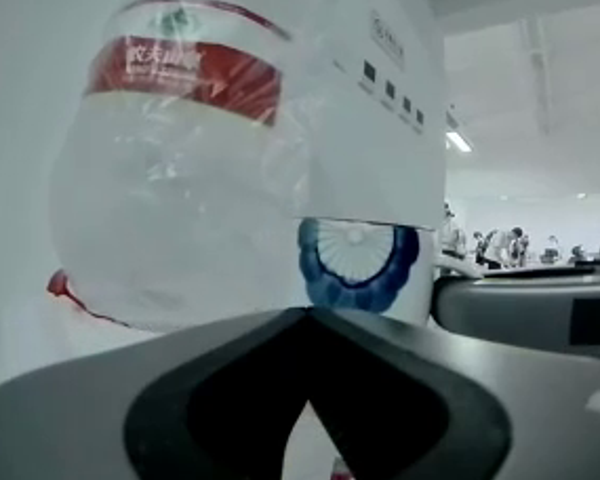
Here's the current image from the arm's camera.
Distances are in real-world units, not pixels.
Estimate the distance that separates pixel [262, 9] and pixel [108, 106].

0.163 meters

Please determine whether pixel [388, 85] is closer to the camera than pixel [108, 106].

no

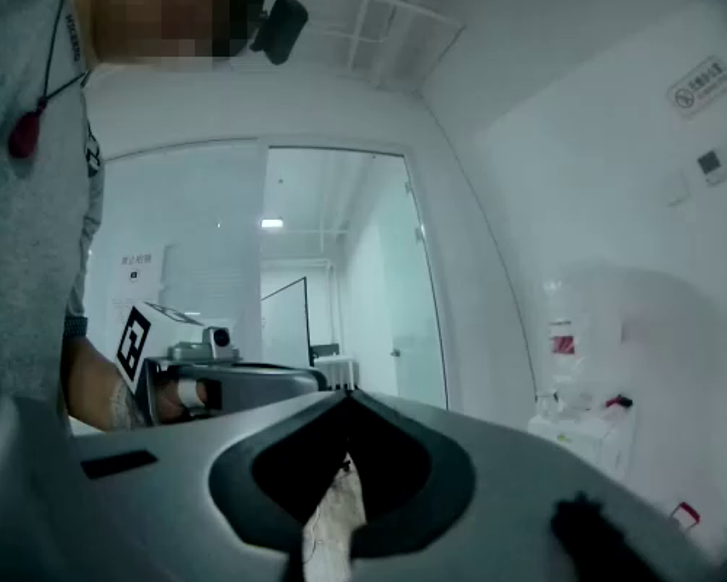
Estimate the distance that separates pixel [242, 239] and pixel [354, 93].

1.484 meters

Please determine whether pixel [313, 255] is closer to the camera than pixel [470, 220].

no

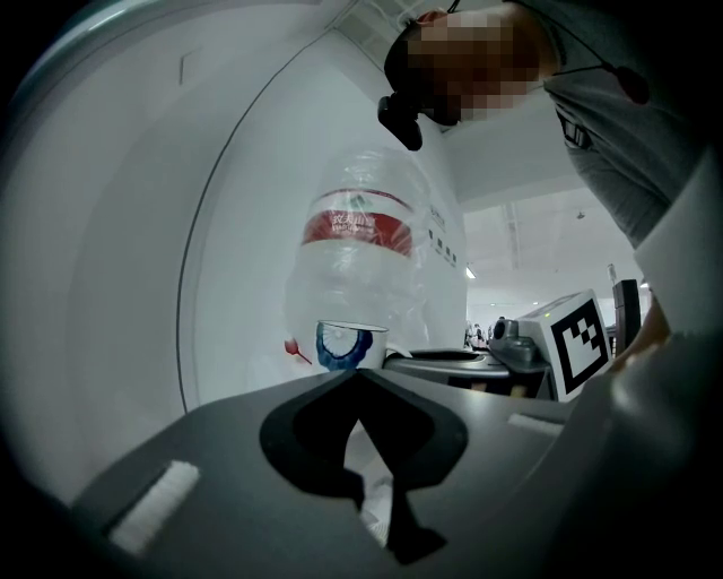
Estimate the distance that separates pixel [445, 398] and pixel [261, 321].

0.350 meters

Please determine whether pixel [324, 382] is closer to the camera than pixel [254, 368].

yes

